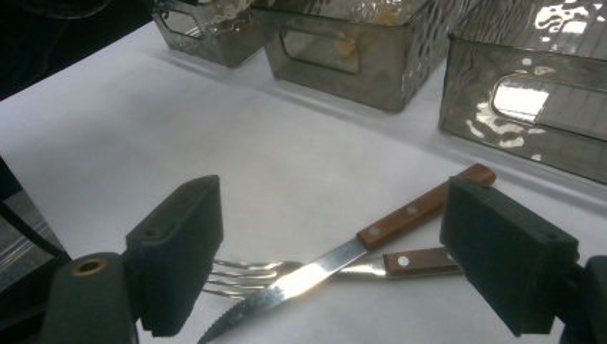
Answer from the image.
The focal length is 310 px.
Taking depth into account, the crossed steak knife at x=344, y=261 and the spot at pixel x=32, y=172 are 12.9 inches apart.
distance from the spot at pixel x=537, y=288 to the spot at pixel x=116, y=188 is roughly 11.7 inches
Of the two, the crossed steak knife at x=344, y=261 and the spot at pixel x=32, y=172, the one nearest the camera is the crossed steak knife at x=344, y=261.
In this image, the depth of the spot at pixel x=425, y=275 is roughly 6.9 inches.
Between the spot at pixel x=473, y=318 and the spot at pixel x=537, y=288, the object deeper in the scene is the spot at pixel x=473, y=318.
Along the camera's viewing axis, the spot at pixel x=116, y=188 is 10.7 inches out.
The estimated depth of the spot at pixel x=281, y=261 from the camera is 7.8 inches.
